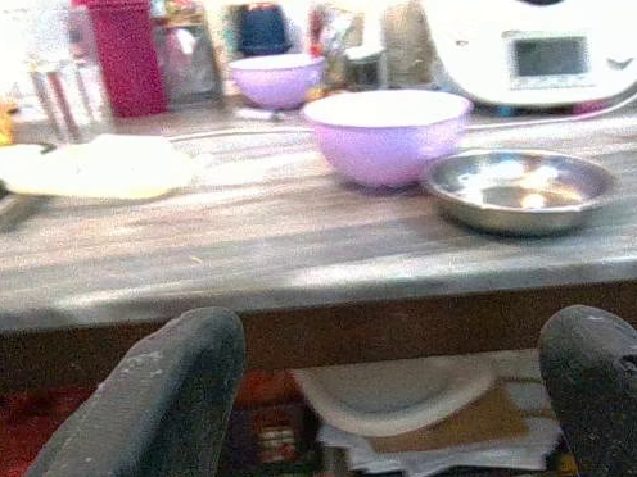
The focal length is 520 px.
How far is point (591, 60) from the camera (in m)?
0.641
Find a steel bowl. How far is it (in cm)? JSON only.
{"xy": [500, 191], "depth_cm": 40.8}
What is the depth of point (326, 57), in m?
0.803
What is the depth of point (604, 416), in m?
0.077
